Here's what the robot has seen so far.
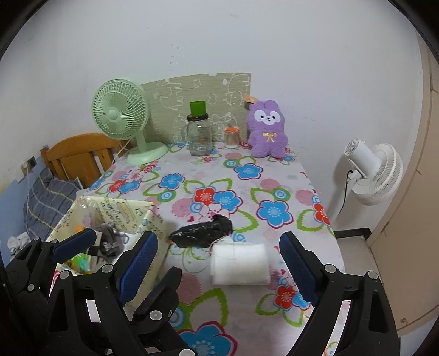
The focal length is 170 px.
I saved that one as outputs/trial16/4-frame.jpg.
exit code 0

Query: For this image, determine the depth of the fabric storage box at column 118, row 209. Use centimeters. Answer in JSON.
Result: {"answer_cm": 26.5}
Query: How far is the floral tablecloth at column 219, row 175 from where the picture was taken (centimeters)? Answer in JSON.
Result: {"answer_cm": 47.8}
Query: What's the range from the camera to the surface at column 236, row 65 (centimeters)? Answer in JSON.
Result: {"answer_cm": 50.3}
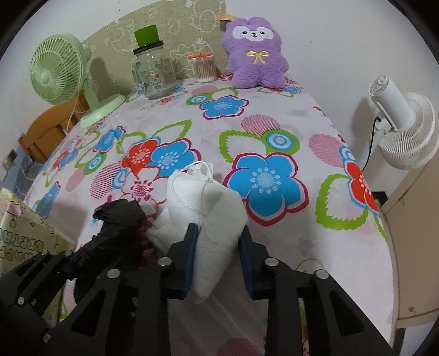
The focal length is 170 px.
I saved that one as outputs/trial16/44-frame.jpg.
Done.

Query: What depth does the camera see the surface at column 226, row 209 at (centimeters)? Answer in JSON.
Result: {"answer_cm": 10.9}
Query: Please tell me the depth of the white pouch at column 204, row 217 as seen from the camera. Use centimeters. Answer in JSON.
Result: {"answer_cm": 11.0}
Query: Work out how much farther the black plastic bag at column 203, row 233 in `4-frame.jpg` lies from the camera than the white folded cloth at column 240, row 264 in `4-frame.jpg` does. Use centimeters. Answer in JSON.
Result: {"answer_cm": 3.6}
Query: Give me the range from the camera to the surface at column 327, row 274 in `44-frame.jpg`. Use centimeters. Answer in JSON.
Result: {"answer_cm": 6.1}
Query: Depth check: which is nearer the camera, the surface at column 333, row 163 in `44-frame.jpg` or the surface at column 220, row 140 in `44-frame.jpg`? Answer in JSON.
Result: {"answer": "surface at column 333, row 163 in `44-frame.jpg`"}
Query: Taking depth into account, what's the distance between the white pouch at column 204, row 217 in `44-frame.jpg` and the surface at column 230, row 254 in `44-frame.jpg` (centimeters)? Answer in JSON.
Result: {"answer_cm": 3.0}
